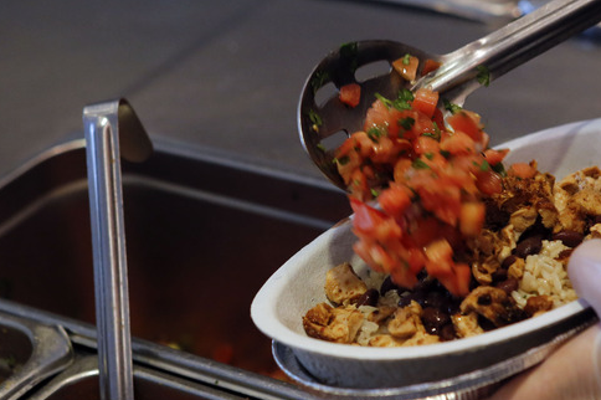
the grilled chicken piece located at (333, 323) depth from viewpoint - 65.0 cm
measured depth of the bowl rim - 60.7 cm
3D dist the surface at (595, 297) to the surface at (363, 164) - 13.2 cm
distant one of the surface at (104, 128), the surface at (595, 297) - the surface at (104, 128)
the bowl rim located at (549, 317) to the grilled chicken piece located at (333, 323) dist - 10.4 cm
distance camera to the surface at (363, 164) - 66.7 cm
